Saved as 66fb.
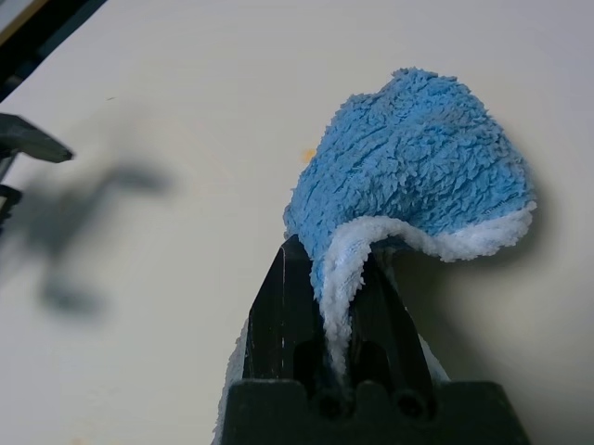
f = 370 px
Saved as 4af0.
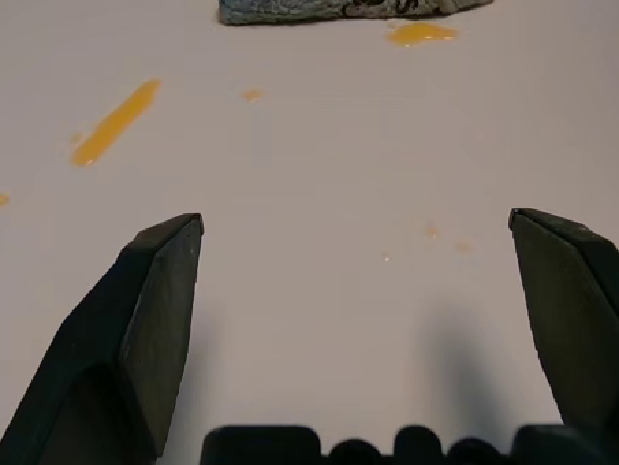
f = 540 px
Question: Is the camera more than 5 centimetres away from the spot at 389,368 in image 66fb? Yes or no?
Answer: Yes

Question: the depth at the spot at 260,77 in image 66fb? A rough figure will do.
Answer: 23 centimetres

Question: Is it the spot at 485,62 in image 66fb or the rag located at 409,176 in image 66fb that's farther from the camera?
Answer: The spot at 485,62 in image 66fb

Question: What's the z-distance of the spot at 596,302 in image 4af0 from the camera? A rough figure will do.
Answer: 9 centimetres

